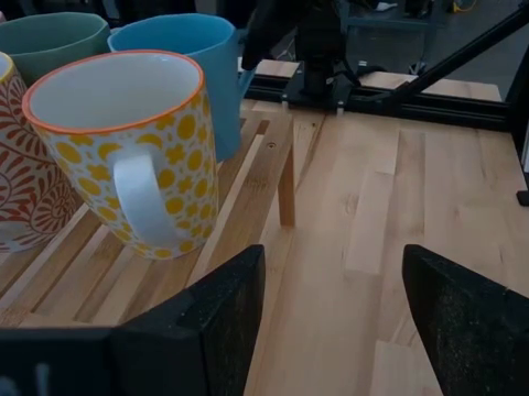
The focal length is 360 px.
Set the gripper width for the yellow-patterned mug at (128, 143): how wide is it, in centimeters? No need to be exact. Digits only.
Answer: 8
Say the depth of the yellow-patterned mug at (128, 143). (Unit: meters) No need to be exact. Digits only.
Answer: 0.15
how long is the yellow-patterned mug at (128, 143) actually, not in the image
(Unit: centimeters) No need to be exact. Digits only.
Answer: 12
